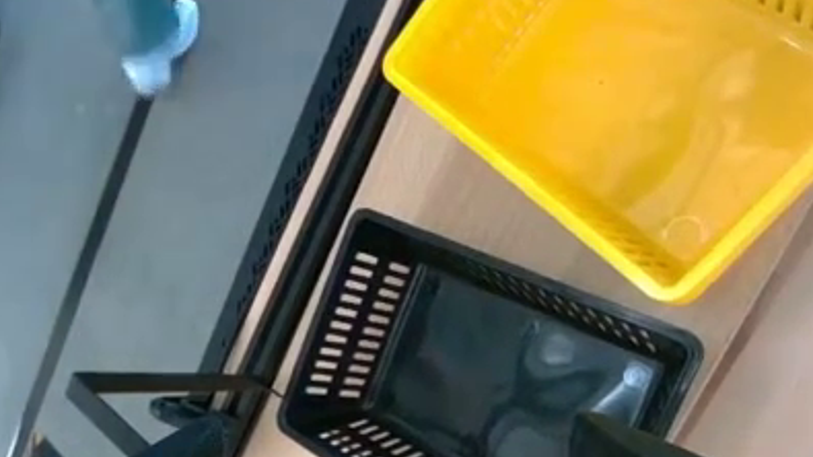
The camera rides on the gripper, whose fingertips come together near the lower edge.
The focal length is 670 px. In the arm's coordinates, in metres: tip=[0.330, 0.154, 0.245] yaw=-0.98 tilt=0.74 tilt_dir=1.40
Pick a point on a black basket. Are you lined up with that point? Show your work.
Black basket: at (492, 427)
Going straight down, the gripper lands at: (649, 427)
Offset right in the image ≈ -0.064 m
Offset up in the image ≈ 0.000 m
Image right, in the arm's axes = (cos(yaw), sin(yaw)) = (cos(-0.98), sin(-0.98)) = (0.557, -0.830)
Image up, in the arm's axes = (-sin(yaw), cos(yaw)) = (0.830, 0.557)
Move = offset right × image right + offset up × image up = -0.064 × (0.557, -0.830) + 0.000 × (0.830, 0.557) = (-0.036, 0.053) m
Goal = tip + move = (0.330, 0.154) + (-0.036, 0.053) = (0.294, 0.207) m
Length of the move = √((-0.036)² + 0.053²) = 0.064 m
Lined up (within 0.02 m)? 0.064 ≥ 0.02, so no
